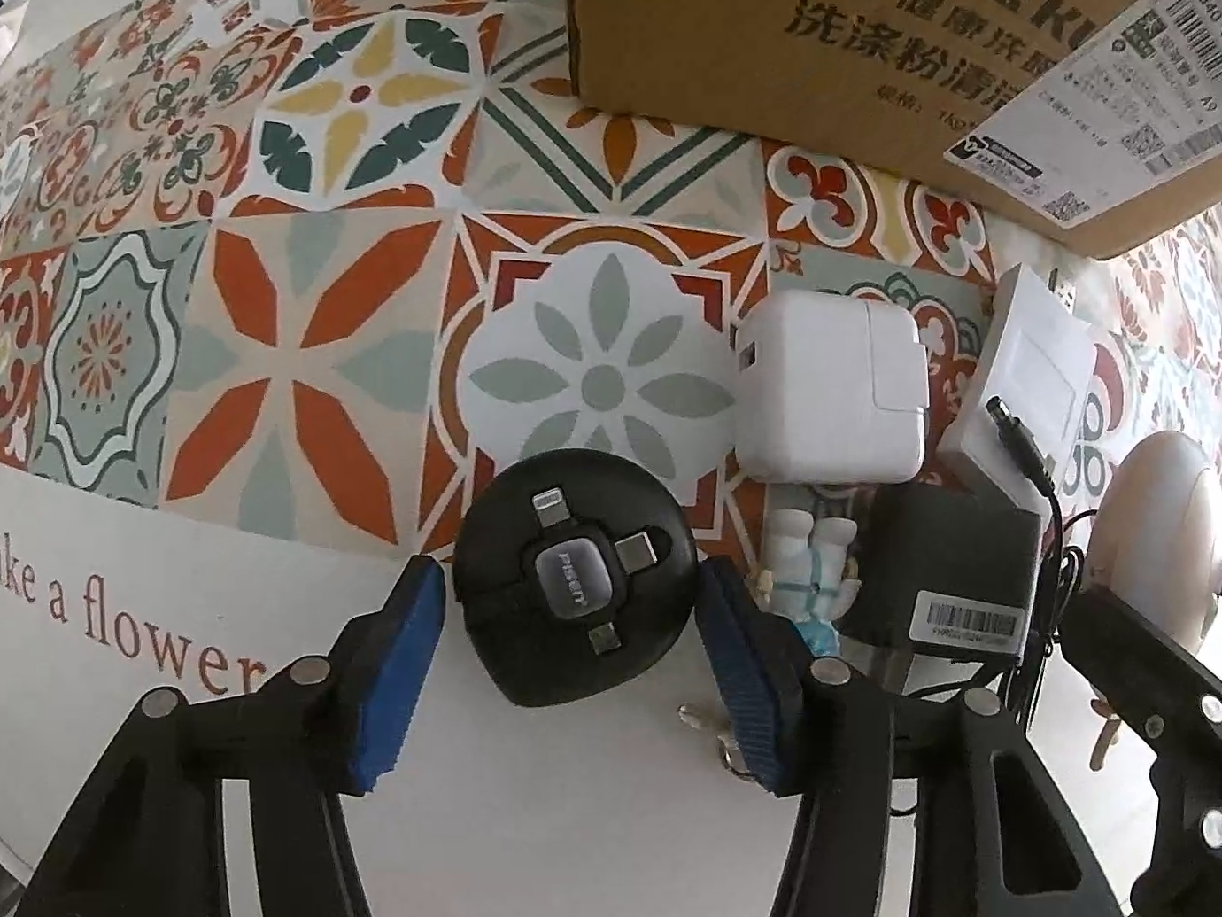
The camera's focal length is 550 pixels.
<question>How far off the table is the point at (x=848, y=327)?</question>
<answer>1.1 in</answer>
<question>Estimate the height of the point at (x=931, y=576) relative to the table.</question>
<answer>1.1 in</answer>
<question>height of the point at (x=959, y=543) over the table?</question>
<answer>1.1 in</answer>
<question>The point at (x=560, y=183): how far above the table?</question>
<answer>0.0 in</answer>
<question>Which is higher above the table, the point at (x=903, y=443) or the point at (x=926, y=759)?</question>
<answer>The point at (x=926, y=759)</answer>
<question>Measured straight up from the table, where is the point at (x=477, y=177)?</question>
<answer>0.0 in</answer>
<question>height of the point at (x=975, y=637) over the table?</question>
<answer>1.3 in</answer>
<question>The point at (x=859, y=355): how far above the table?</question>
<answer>1.1 in</answer>
